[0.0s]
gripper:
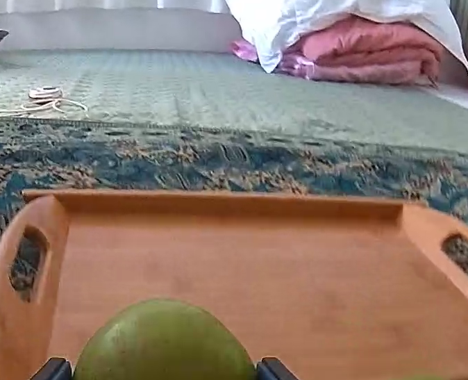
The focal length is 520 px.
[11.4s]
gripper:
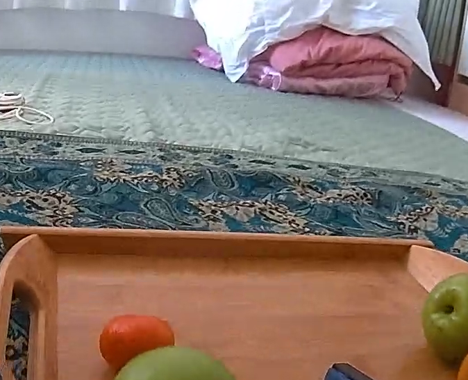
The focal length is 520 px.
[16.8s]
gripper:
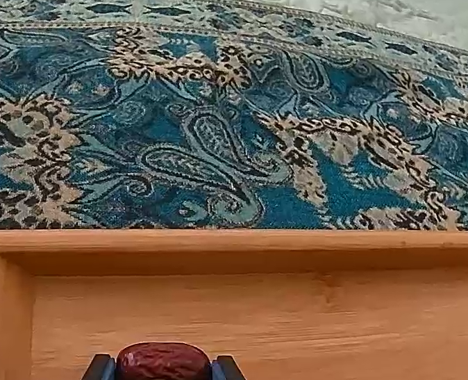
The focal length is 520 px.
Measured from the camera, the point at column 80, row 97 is 12.1 inches away.
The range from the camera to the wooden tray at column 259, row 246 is 8.5 inches.
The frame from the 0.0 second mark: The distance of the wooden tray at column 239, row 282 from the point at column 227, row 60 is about 53.6 inches.
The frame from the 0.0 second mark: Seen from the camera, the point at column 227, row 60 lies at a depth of 64.1 inches.
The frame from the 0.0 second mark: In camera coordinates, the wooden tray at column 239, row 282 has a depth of 13.9 inches.
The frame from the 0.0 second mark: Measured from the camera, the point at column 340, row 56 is 56.3 inches away.
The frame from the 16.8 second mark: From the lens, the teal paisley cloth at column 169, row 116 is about 12.1 inches away.
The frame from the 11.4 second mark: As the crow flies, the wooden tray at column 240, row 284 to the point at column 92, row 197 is 7.7 inches.
